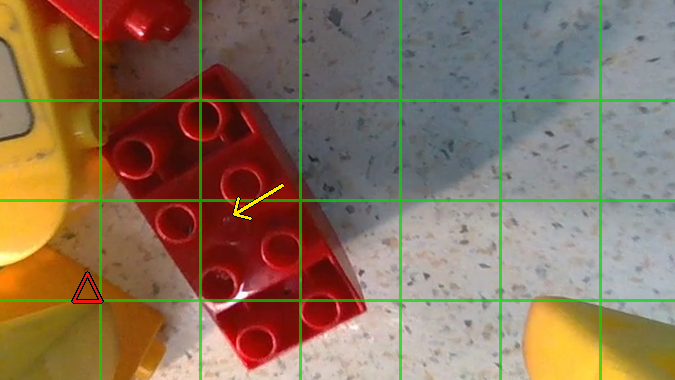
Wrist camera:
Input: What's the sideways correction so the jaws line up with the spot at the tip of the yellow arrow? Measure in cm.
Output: left 1.8
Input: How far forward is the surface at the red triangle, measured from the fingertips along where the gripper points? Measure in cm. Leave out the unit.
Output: 2.9
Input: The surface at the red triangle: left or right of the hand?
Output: left
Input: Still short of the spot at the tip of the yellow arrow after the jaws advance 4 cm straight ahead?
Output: No.
